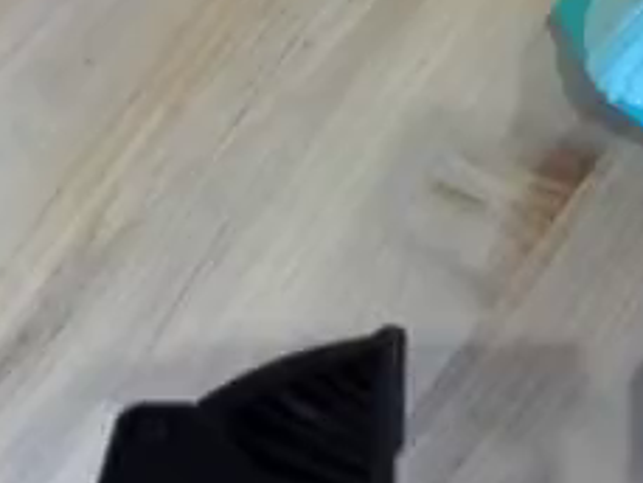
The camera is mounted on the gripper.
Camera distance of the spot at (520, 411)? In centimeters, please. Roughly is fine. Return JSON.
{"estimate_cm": 37}
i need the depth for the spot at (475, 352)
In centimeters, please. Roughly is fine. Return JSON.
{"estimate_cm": 38}
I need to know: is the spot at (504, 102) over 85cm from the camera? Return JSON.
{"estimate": false}
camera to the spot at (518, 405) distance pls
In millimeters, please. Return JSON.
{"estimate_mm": 371}
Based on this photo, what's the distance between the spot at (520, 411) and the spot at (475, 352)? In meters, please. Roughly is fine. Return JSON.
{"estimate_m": 0.03}
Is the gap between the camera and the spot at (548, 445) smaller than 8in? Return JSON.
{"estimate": false}
